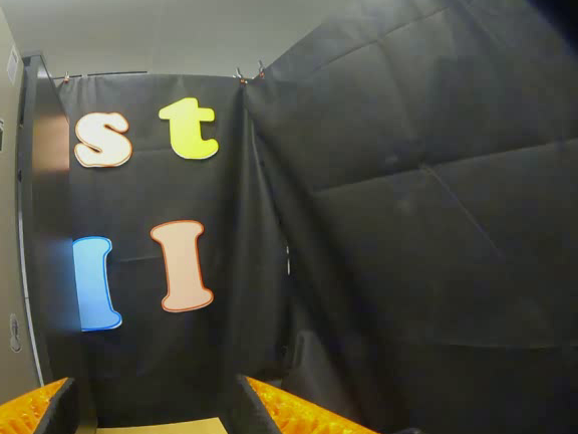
Query: please estimate depth for pixel (237, 68)
A rough figure will do. Don't use digits.
Result: One hundred twenty-two centimetres
Query: What's the range from the camera to pixel (339, 195)? A rough figure will do. Don't use digits.
Result: Eighty centimetres
Query: Let me know whether pixel (154, 115) is farther from the camera than 200 centimetres. (Y/N)
Result: N
Query: Depth reading at pixel (164, 128)? A rough figure will do. Don't use digits.
Result: Ninety-seven centimetres
Query: Based on this photo, what's the distance between pixel (344, 121) and pixel (154, 115)? A rough figure will do. Don't use digits.
Result: Sixty-two centimetres
Query: Depth estimate for pixel (344, 121), please. A rough figure will do. Don't use digits.
Result: Seventy-eight centimetres
